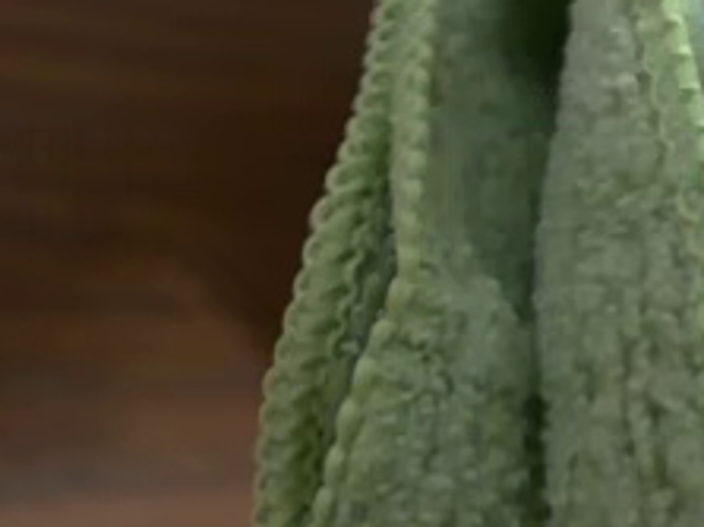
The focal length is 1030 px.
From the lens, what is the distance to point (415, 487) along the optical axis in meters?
0.07

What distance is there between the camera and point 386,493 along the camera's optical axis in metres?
0.07

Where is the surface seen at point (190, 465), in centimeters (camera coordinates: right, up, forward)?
(-2.1, -2.7, 14.6)

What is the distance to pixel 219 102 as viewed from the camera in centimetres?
14.9

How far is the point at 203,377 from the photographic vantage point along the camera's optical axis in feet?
0.48

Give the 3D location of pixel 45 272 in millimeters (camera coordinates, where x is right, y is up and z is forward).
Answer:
(-37, -1, 139)

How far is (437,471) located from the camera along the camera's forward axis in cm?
7.1

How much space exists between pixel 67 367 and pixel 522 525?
0.08 m

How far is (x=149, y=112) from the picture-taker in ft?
0.48

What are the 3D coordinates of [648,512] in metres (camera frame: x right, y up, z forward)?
(0.018, -0.016, 0.061)

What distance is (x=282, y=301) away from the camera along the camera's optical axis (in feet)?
0.50

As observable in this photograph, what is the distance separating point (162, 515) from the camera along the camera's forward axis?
144mm

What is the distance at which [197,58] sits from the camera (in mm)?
148
